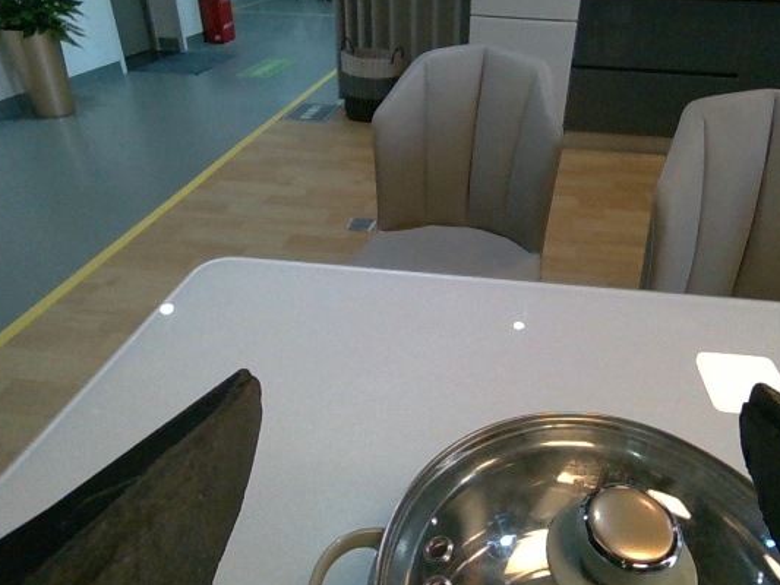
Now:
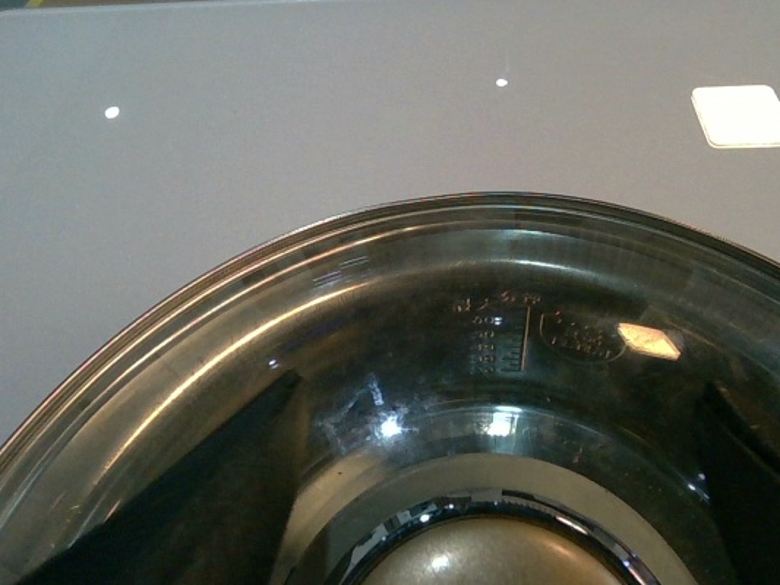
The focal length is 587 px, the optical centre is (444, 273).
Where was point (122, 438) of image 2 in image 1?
[445, 494]
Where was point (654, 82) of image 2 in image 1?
[662, 359]
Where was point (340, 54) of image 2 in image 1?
[457, 316]
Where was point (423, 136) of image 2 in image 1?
[514, 376]
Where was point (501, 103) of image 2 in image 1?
[564, 361]
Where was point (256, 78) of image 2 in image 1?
[403, 324]
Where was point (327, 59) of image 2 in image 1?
[448, 317]
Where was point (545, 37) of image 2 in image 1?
[591, 321]
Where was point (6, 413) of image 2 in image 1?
[261, 516]
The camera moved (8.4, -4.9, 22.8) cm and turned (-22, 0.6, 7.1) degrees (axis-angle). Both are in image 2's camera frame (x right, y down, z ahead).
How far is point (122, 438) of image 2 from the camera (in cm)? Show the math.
In image 1: (445, 494)
Lens distortion: small
With the camera's turn undone = (445, 494) rotated by (22, -0.6, -7.1) degrees = (451, 258)
Disparity in x = 451 - 122 = 329 px
Pixels from centre = 451 - 444 = 7 px
Depth = (focal length * move right - pixels from centre * move ahead) / disparity = (587 * 8.4 - 7 * 22.8) / 329 = (4930.8 - 159.6) / 329 = 4771.2 / 329 = 14.5 cm
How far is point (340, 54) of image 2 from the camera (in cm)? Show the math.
In image 1: (457, 316)
Lens distortion: small
With the camera's turn undone = (457, 316) rotated by (22, -0.6, -7.1) degrees = (442, 83)
Disparity in x = 442 - 340 = 102 px
Pixels from centre = 442 - 444 = -2 px
Depth = (focal length * move right - pixels from centre * move ahead) / disparity = (587 * 8.4 - (-2) * 22.8) / 102 = (4930.8 - (-45.6)) / 102 = 4976.4 / 102 = 48.8 cm
